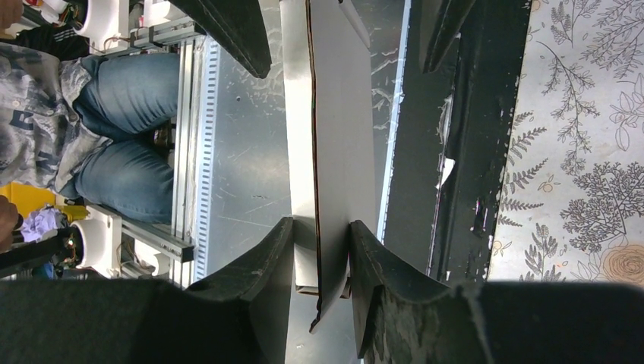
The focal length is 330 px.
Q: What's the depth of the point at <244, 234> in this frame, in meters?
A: 0.556 meters
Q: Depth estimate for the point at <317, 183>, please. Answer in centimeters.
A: 13.0 centimeters
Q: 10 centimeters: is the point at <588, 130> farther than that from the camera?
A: yes
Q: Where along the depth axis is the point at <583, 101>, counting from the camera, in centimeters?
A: 29.2 centimeters
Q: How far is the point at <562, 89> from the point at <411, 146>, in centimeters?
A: 15.0 centimeters
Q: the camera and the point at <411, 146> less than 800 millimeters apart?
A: yes
